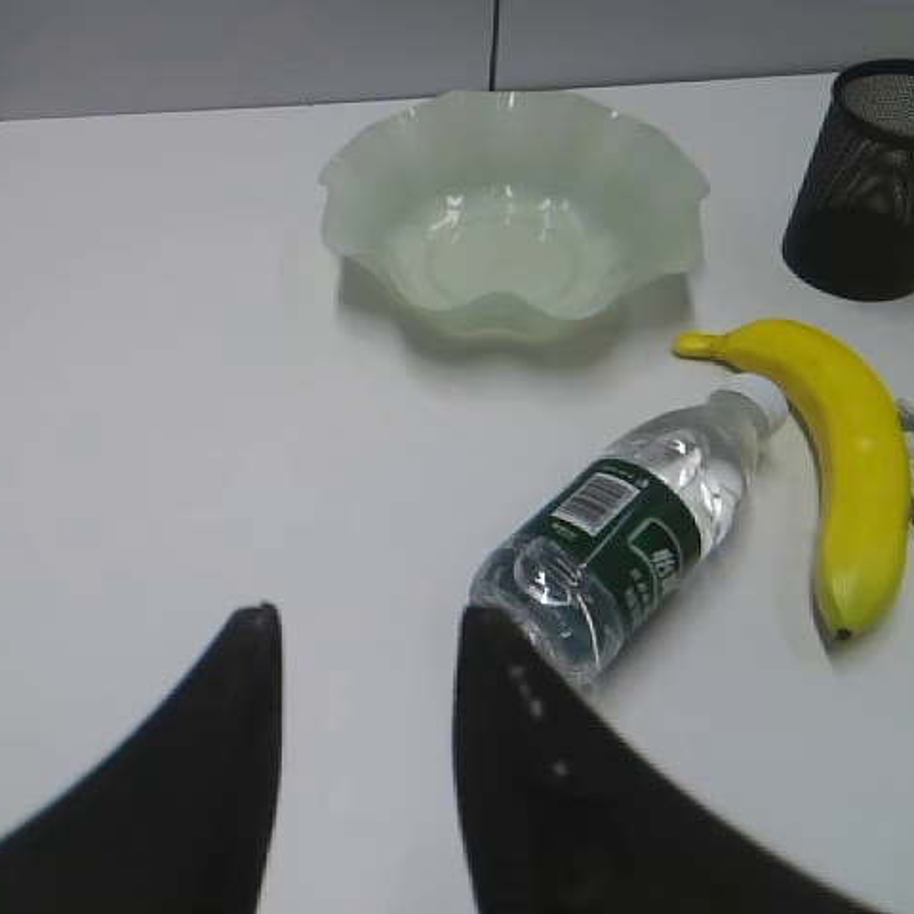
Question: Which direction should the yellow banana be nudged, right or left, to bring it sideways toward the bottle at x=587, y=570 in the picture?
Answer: left

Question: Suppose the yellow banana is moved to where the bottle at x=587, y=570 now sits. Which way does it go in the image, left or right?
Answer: left

